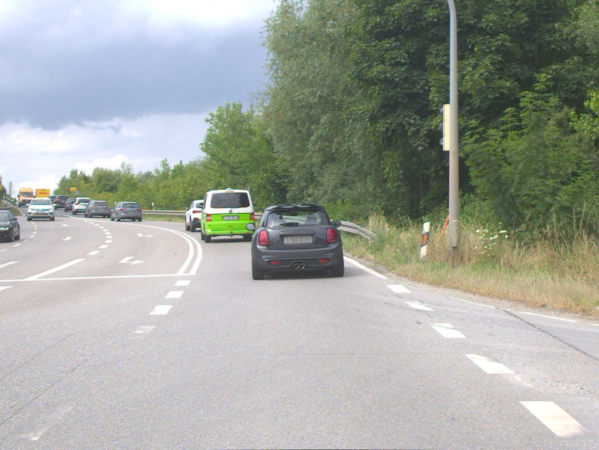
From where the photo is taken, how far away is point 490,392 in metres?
10.2

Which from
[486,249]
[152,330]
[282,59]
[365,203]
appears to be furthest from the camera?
[365,203]

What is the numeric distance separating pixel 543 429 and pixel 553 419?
0.51 meters

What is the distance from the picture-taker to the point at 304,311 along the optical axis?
17426mm

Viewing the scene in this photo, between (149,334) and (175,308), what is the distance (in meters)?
3.44

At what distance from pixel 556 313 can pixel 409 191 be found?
28.3 m

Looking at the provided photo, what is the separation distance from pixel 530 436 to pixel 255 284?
1477 cm

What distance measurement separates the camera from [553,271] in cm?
2223

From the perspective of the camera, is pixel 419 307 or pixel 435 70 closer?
pixel 419 307

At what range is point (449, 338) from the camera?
14238 millimetres

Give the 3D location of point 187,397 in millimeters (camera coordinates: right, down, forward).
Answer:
(-878, 1344, 10071)

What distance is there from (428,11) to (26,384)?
88.2 ft

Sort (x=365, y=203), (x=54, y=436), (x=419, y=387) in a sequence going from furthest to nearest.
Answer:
1. (x=365, y=203)
2. (x=419, y=387)
3. (x=54, y=436)

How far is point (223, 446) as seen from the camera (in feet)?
26.5

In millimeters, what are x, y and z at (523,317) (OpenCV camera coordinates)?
(2885, 1179, 16479)

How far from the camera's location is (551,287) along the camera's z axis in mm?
18484

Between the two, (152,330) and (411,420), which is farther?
(152,330)

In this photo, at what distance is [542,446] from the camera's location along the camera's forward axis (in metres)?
8.04

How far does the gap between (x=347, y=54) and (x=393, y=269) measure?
17575 mm

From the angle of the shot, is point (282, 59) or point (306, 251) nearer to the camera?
point (306, 251)

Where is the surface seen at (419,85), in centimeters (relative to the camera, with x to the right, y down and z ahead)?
(341, -394, 3650)

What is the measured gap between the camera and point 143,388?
10567mm

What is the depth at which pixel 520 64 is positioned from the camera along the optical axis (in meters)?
35.1
